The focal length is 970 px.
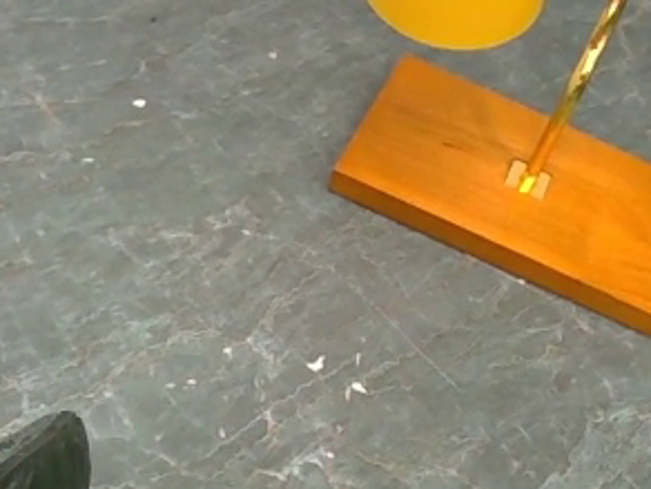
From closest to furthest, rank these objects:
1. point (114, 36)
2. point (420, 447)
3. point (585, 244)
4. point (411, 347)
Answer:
point (420, 447) < point (411, 347) < point (585, 244) < point (114, 36)

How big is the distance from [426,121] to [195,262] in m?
0.172

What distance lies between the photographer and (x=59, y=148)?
562mm

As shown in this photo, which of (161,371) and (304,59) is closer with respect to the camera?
(161,371)

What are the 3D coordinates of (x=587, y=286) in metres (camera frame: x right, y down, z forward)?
(0.151, 0.025, 0.543)

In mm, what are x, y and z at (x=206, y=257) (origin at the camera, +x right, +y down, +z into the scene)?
(-64, 8, 533)

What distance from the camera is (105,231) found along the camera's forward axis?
53.2cm

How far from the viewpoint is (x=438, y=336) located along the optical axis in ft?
1.725

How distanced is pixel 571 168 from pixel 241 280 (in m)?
0.220

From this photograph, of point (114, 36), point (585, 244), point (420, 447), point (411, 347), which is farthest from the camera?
point (114, 36)

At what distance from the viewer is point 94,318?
49.7cm

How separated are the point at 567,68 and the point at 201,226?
303mm

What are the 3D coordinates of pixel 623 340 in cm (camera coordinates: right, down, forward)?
(17.3, 5.6, 54.6)

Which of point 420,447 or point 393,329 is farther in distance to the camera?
point 393,329

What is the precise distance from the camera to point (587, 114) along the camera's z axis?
662mm

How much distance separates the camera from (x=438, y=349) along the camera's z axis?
520 mm

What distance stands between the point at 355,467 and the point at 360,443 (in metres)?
0.014

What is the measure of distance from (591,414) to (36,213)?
319 millimetres

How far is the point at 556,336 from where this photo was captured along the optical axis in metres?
0.539

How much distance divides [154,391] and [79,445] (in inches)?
13.27

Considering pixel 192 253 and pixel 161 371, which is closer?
pixel 161 371

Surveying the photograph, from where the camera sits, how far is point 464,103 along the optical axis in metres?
0.613

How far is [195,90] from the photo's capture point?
609 mm
